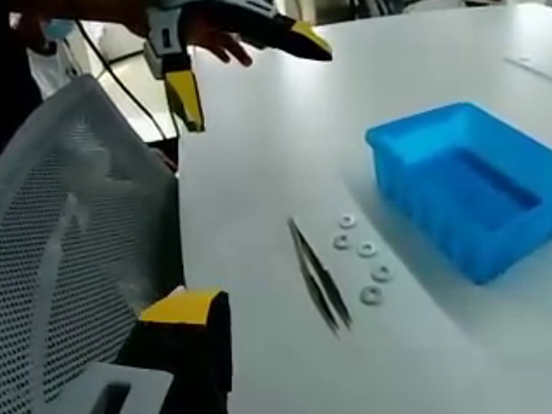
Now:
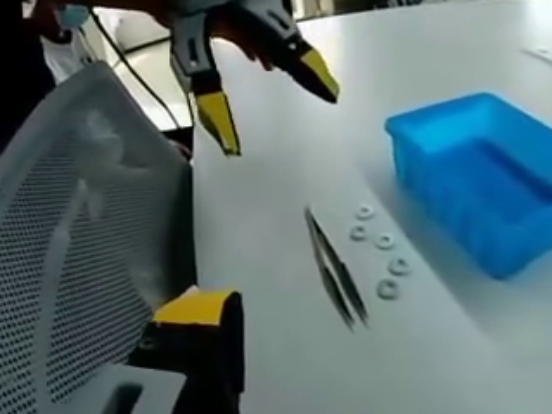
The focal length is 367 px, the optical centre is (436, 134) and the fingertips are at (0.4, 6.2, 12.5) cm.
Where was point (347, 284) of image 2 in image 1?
[331, 291]
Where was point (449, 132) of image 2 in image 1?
[428, 142]
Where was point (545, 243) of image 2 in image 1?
[525, 248]
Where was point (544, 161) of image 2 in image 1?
[522, 169]
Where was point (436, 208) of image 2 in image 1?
[418, 216]
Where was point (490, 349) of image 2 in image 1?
[473, 352]
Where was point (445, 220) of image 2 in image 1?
[426, 228]
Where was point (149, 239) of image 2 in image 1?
[137, 252]
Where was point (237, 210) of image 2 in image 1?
[222, 216]
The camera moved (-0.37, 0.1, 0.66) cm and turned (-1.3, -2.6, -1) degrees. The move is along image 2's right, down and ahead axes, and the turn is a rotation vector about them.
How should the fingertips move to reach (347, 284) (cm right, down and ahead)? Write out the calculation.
Match in image 1: (331, 291)
Lens distortion: too large to triangulate
Depth by eye ≈ 23.1 cm
Right of the camera ≈ -6.0 cm
Down from the camera ≈ 10.3 cm
Offset = (right, down, depth) - fingertips = (-6.0, 10.3, 23.1) - (0.4, 6.2, 12.5) = (-6.4, 4.1, 10.6) cm
Between the fingers? no
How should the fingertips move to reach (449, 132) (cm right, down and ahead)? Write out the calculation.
Match in image 1: (428, 142)
Lens distortion: small
Without the rotation = (428, 142) rotated by (1.3, 2.6, 1) degrees = (445, 134)
Shift in x = 445 - 449 = -4 px, too small to triangulate
Depth by eye ≈ 36.1 cm
Right of the camera = (x - centre x) * depth / focal length = (449 - 436) * 36.1 / 367 = 1.3 cm
Down from the camera = (y - centre y) * depth / focal length = (132 - 134) * 36.1 / 367 = -0.2 cm
Offset = (right, down, depth) - fingertips = (1.3, -0.2, 36.1) - (0.4, 6.2, 12.5) = (0.9, -6.4, 23.6) cm
Between the fingers? no
